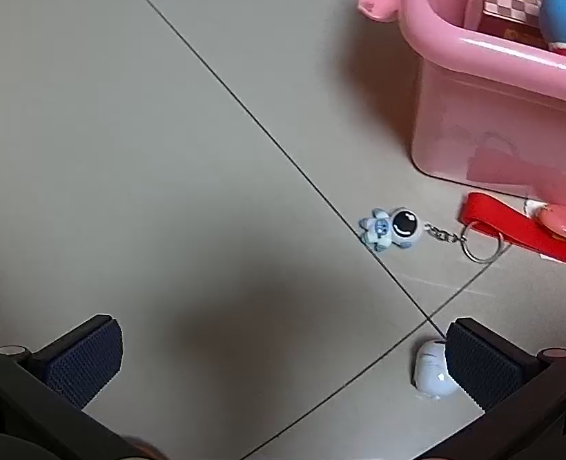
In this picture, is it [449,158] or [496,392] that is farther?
[449,158]

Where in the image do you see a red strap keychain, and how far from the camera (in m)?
(525,235), 0.320 m

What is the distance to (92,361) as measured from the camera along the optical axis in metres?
0.115

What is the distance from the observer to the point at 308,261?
1.100ft

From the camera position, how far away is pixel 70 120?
397 mm

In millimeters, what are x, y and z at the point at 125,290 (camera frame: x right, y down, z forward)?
(-107, 42, 339)

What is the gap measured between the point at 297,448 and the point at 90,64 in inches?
14.00

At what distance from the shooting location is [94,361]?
0.116 meters

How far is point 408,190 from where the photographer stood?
34.8 centimetres

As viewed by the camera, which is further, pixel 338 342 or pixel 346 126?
pixel 346 126

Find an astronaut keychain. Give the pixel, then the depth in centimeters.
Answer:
(394, 228), 32.0 centimeters

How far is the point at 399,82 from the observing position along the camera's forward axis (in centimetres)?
38.2

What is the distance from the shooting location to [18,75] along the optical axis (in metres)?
0.426

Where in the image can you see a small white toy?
(432, 369)

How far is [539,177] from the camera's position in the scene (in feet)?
0.979

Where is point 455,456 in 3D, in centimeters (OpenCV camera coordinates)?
(2.4, 3.2, 6.5)

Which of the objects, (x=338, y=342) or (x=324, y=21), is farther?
(x=324, y=21)

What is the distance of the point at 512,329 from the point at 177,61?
33.2cm

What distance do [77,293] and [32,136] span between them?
15.2 centimetres

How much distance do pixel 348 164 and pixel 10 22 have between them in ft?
1.281
